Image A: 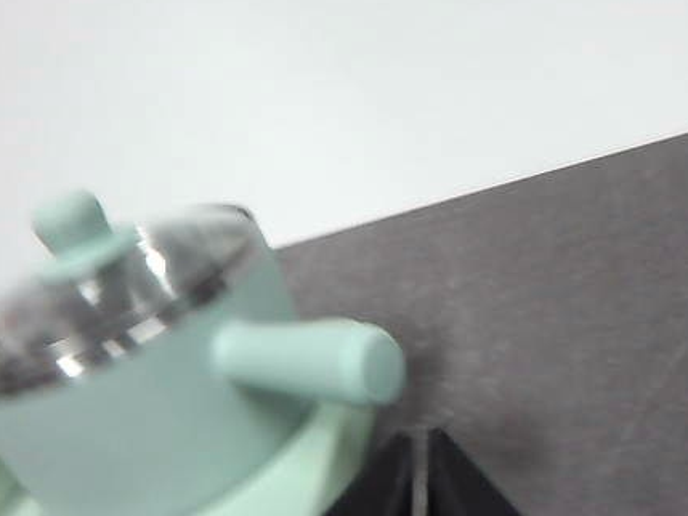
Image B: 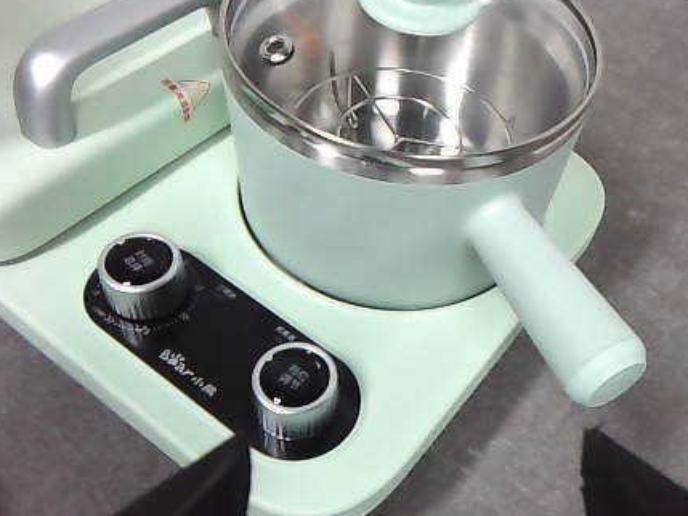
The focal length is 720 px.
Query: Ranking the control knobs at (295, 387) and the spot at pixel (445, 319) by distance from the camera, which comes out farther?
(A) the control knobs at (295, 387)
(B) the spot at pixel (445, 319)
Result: B
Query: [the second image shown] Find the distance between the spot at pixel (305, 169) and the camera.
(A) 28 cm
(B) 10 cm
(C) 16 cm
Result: A
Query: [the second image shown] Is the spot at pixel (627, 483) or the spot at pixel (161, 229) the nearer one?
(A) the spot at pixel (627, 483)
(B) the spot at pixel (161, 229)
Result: A
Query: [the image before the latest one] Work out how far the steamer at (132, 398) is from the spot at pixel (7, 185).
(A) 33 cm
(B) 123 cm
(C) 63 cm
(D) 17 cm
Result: C
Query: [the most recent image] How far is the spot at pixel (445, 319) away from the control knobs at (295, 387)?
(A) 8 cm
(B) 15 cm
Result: A
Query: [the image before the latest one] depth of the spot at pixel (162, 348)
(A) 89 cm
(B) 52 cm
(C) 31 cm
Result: C
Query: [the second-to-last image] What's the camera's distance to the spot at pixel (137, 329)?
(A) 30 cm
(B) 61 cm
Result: A
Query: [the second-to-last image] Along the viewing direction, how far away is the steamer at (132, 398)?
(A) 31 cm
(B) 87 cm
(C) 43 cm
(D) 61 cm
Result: A
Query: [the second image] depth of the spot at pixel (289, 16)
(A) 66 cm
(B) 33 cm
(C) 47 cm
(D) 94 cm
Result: B
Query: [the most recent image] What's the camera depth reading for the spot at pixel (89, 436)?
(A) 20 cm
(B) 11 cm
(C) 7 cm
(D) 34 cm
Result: D
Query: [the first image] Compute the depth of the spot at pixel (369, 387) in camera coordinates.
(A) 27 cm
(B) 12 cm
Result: A
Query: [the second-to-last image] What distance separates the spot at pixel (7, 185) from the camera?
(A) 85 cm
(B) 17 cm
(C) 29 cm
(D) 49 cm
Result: A
